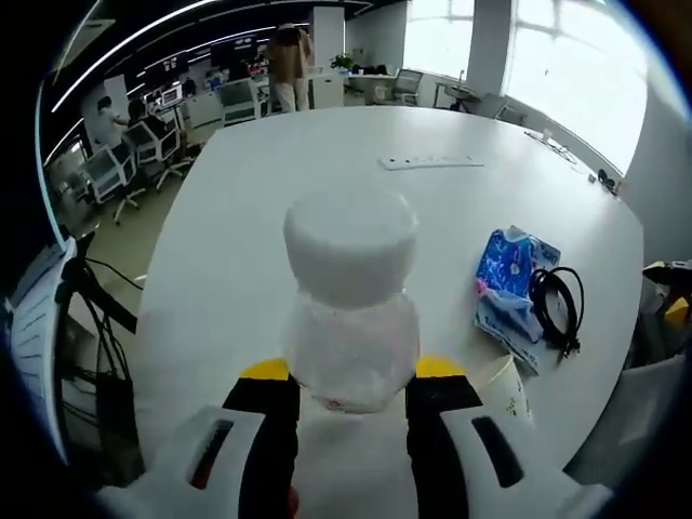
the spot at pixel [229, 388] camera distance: 0.16m
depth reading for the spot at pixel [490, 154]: 0.55m
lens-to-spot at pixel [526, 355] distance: 0.17m
